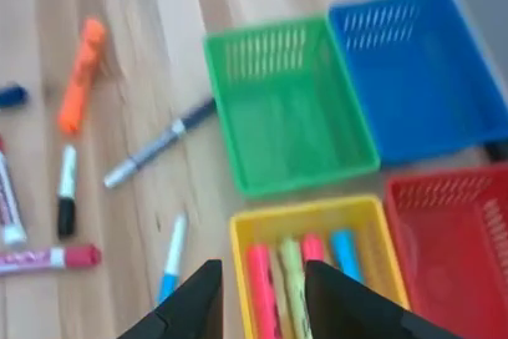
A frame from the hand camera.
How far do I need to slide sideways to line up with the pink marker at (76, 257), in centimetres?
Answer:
Left 13.5 centimetres.
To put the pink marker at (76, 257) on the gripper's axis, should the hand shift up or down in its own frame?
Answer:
Down.
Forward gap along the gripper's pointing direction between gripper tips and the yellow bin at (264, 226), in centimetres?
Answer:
19.0 centimetres.
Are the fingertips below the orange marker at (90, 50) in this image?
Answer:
Yes.
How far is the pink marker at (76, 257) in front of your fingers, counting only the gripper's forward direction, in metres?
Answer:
0.203 metres.
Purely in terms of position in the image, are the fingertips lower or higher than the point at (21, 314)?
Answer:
Higher.
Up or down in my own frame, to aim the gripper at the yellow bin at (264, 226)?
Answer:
Down.
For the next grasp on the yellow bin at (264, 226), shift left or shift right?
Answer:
Right.
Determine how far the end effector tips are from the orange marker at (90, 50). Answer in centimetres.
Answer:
36.6 centimetres.
